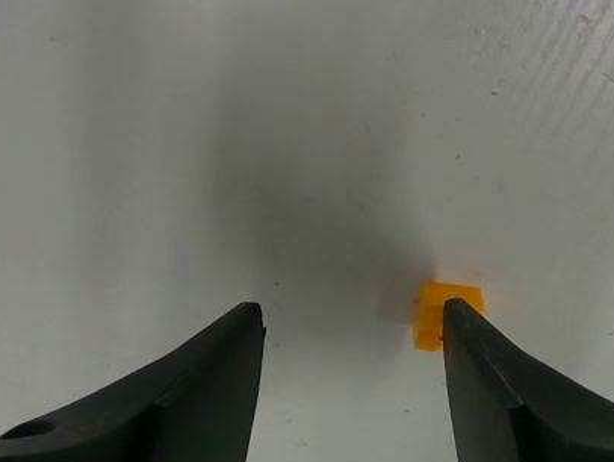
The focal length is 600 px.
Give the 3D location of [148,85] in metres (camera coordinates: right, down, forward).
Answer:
(-0.034, -0.032, 0.135)

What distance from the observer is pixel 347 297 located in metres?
0.162

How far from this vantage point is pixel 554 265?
0.149 m

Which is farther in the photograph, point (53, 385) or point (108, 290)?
point (53, 385)

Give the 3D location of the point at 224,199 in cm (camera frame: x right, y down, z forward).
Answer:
(-2.0, -0.8, 14.9)

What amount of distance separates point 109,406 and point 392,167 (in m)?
0.081

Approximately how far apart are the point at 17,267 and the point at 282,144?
82 millimetres

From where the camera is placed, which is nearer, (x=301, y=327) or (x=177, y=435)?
(x=177, y=435)

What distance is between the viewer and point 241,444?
0.123m

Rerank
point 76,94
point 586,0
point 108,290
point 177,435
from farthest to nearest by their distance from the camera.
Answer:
point 108,290 > point 76,94 > point 586,0 > point 177,435

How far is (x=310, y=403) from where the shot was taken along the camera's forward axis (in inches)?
7.41

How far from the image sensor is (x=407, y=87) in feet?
0.420

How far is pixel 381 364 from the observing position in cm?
17.6

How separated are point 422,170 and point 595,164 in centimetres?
4.0

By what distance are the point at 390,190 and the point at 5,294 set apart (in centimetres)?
11.1

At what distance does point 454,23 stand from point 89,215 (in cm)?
9.9

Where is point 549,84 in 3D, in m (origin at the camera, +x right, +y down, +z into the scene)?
(0.052, -0.032, 0.124)

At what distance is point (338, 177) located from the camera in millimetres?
142

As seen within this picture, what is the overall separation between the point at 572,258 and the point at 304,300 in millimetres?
72

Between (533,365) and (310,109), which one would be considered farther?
(310,109)

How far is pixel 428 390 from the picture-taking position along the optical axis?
7.08 inches

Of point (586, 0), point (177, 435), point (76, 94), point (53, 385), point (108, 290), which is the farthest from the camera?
point (53, 385)

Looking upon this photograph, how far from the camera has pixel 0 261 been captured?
0.167m
